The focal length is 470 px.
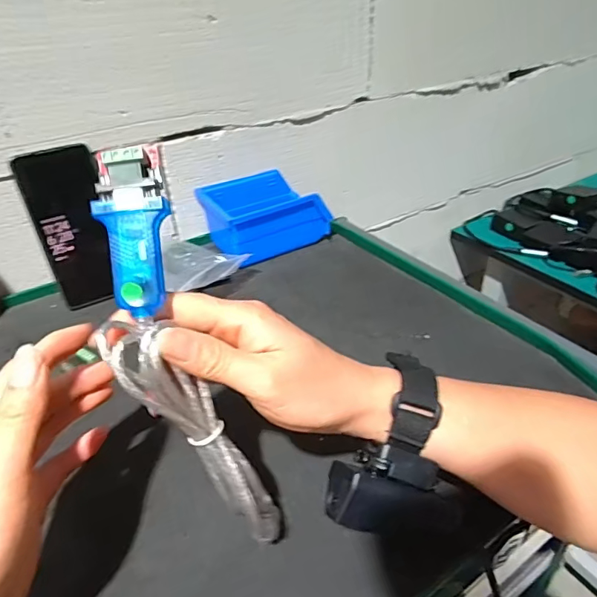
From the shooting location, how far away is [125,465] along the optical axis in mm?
339

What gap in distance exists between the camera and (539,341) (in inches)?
16.26

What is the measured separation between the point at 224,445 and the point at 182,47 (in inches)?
17.43

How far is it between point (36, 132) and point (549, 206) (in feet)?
2.900

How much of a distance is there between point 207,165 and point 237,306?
380mm

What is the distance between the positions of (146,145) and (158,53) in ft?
0.315

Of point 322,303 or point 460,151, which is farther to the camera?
point 460,151

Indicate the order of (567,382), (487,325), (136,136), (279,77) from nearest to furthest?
(567,382), (487,325), (136,136), (279,77)

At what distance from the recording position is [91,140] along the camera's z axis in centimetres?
49.6

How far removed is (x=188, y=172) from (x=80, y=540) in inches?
16.34

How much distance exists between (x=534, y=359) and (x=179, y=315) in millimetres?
323

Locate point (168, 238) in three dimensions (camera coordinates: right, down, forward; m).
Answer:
(-0.164, -0.075, 0.591)

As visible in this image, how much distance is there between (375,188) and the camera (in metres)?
1.012

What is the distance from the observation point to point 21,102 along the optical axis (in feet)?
1.481

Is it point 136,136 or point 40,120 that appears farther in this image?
point 136,136

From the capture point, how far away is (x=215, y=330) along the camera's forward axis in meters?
0.252

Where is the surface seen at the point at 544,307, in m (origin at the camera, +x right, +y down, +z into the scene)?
(0.726, 0.025, 1.385)

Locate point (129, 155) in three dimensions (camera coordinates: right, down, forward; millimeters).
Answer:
(-84, -71, 235)

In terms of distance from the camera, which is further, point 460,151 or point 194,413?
point 460,151

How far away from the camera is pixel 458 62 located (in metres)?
0.843

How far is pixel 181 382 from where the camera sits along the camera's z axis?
0.790 feet

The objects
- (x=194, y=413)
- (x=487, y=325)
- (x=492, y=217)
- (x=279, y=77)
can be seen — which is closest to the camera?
(x=194, y=413)

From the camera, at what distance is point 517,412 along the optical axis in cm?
27.9
